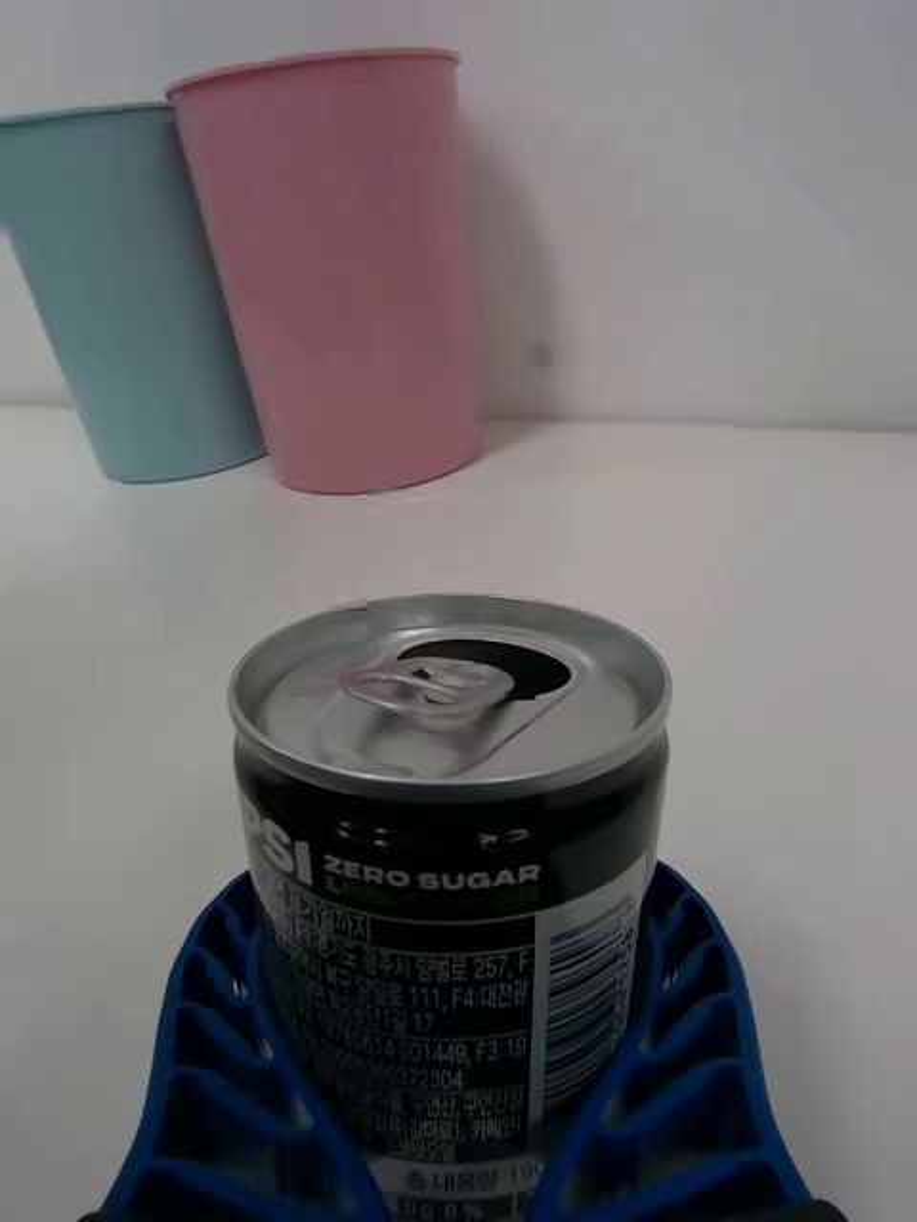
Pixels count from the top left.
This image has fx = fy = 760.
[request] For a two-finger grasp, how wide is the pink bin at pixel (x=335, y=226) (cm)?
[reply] I'd put it at 14.1cm.
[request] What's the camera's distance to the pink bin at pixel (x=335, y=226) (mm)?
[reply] 386mm, roughly.
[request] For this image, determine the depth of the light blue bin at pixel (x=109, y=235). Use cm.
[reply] The depth is 44.5cm.
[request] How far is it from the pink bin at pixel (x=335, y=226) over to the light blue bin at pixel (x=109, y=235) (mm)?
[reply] Best guess: 158mm.
